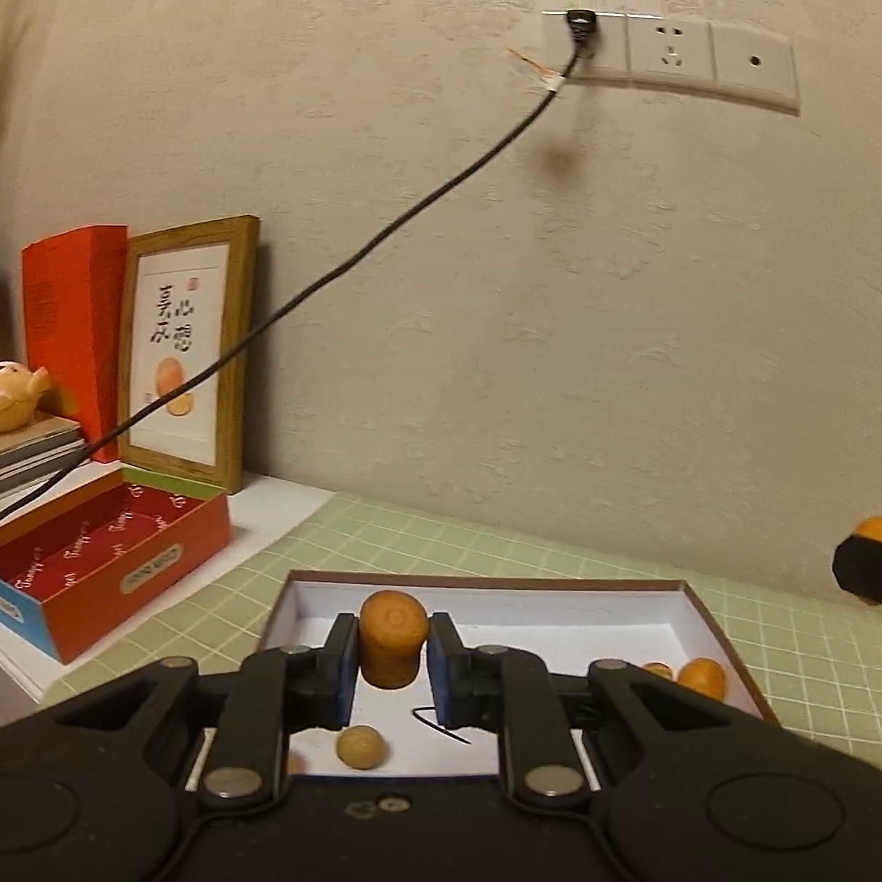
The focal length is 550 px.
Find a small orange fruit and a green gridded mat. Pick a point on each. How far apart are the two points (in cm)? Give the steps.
Small orange fruit: at (394, 648), depth ≈ 13.7 cm
Green gridded mat: at (810, 659), depth ≈ 35.7 cm
Difference in the image plane ≈ 37.3 cm
Depth difference = 35.7 − 13.7 = 22.0 cm
Straight-line distance = √(difference in the image plane² + depth difference²) = √(37.3² + 22.0²) = 43.3 cm
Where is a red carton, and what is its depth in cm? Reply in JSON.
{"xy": [67, 329], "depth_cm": 69.1}
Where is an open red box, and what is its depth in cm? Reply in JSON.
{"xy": [146, 577], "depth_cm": 42.8}
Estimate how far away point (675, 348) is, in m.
0.456
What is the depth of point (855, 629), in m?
0.382
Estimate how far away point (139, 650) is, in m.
0.376
